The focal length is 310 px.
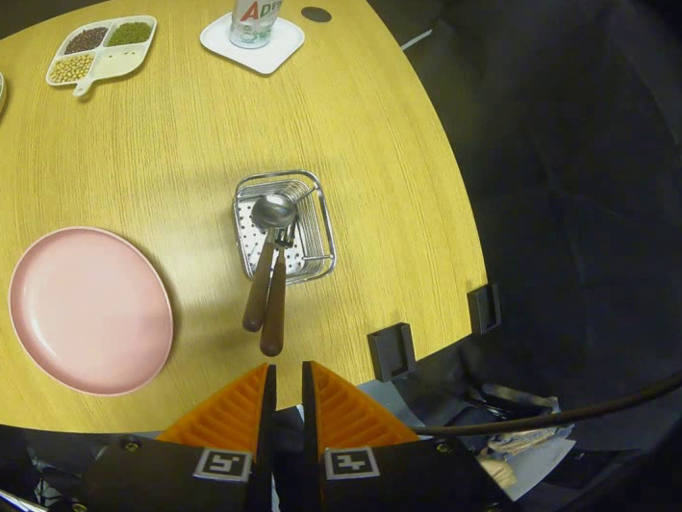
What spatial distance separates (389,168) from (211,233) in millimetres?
257

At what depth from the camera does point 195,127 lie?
12.45 inches

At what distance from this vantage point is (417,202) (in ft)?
1.401

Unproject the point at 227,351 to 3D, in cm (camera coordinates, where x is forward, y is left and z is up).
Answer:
(31.7, 12.3, -12.6)

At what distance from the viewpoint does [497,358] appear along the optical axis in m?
0.966

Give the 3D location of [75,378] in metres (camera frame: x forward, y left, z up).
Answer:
(0.223, 0.288, -0.171)

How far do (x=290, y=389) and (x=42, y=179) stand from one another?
43.1cm

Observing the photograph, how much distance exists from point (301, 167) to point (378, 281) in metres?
0.189

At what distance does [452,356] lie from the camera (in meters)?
1.412

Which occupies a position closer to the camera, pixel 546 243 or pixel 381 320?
pixel 381 320

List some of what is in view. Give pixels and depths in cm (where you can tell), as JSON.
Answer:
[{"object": "wire cutlery holder", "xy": [298, 260]}, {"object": "wooden table", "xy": [210, 127], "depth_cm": 32.4}, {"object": "fork", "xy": [279, 295]}, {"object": "pink plate", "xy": [90, 310], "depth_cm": 25.1}]

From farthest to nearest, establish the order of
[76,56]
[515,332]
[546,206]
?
[515,332]
[546,206]
[76,56]

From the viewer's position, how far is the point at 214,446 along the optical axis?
7.3cm

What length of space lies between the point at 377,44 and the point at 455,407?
1.742 m

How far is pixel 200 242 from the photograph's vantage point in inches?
12.38

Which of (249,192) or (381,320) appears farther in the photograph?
(381,320)

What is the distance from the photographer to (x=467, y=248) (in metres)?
0.457

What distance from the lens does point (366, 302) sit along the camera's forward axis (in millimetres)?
384
